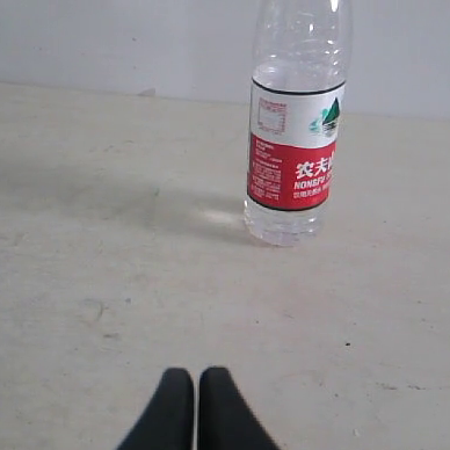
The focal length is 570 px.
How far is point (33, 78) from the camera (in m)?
0.71
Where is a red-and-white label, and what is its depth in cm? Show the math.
Pixel: (292, 124)
Endpoints: (250, 145), (334, 149)
Apparent size = √((334 - 250)² + (149 - 145)²) = 84 px
Real size ≈ 6.0 cm
Distance from the camera = focal length × real size / apparent size = 570 × 6.0 / 84 = 40.7 cm
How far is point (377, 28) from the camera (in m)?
0.58
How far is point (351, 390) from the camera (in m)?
0.33
